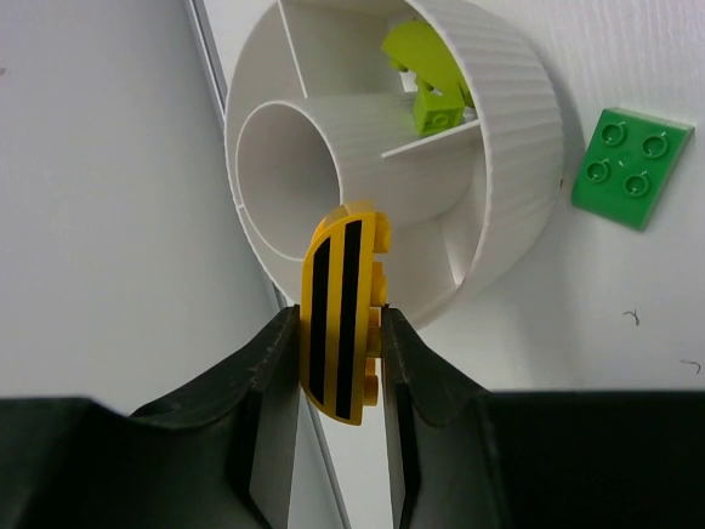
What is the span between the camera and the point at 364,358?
0.443 feet

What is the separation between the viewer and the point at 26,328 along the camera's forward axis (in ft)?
1.083

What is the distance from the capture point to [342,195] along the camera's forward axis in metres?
0.163

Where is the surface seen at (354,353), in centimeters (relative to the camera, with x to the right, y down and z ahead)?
(0.1, 2.5, 13.5)

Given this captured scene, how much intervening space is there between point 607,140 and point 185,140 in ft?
1.137

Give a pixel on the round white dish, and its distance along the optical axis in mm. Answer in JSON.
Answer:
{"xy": [517, 130], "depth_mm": 161}

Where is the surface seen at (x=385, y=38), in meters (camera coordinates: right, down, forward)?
(0.015, -0.103, 0.214)

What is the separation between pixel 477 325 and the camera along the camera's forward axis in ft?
0.932

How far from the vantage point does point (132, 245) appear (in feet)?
1.263

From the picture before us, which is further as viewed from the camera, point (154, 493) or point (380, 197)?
point (380, 197)

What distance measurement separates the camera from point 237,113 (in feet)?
0.779

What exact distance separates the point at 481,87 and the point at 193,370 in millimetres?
350

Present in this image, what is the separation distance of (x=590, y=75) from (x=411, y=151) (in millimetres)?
94

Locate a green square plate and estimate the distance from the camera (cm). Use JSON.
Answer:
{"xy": [626, 169], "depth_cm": 19.0}

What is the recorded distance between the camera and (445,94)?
188 millimetres

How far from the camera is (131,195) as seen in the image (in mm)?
387

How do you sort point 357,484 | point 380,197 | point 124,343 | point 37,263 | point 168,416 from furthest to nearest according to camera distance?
point 357,484, point 124,343, point 37,263, point 380,197, point 168,416

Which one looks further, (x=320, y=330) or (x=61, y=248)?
(x=61, y=248)

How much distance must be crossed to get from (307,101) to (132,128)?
27.7 centimetres
